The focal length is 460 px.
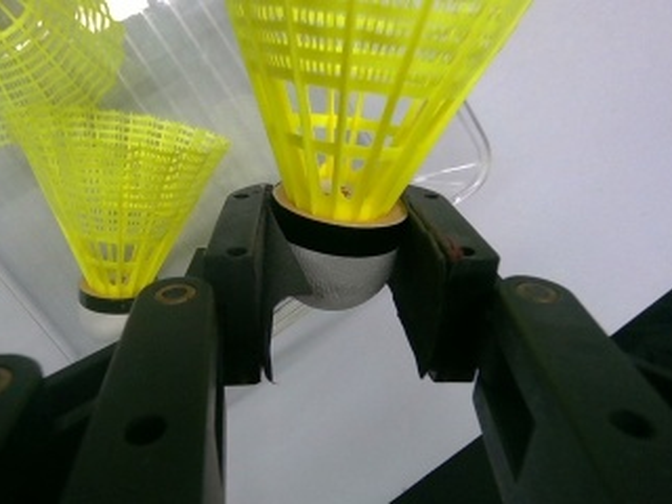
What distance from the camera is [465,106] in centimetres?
20.7

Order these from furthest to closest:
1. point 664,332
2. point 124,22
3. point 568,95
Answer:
point 664,332 > point 568,95 > point 124,22

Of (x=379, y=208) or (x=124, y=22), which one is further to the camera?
(x=124, y=22)

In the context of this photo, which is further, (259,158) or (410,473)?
(410,473)

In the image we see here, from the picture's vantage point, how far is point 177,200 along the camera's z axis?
13.6 cm

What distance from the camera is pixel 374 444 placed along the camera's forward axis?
0.706 ft

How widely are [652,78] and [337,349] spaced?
0.20 m

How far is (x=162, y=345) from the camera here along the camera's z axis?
6.1 cm

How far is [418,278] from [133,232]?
9.0 centimetres

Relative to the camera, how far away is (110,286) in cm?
14.5

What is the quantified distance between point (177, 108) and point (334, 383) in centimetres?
13.5

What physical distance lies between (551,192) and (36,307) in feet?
0.76

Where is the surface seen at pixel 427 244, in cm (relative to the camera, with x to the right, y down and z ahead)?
(1.7, -0.1, 8.7)

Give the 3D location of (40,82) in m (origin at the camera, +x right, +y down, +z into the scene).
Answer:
(-0.104, -0.059, 0.152)

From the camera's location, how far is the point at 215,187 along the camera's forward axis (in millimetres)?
182

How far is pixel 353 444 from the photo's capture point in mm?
212

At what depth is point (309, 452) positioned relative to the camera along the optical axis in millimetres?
207
